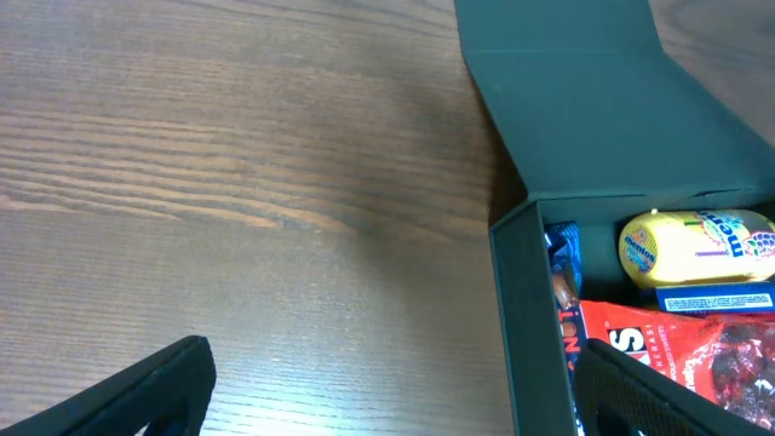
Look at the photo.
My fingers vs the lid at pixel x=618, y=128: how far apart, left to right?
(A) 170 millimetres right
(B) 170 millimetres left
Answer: A
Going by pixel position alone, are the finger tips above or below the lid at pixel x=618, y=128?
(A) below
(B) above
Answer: A
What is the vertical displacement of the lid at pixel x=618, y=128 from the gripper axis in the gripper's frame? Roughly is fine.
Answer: 4 millimetres up
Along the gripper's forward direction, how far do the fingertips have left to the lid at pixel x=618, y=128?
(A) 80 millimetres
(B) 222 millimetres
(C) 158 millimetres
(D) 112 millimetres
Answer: B
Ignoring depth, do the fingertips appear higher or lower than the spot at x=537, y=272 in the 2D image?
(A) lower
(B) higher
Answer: A
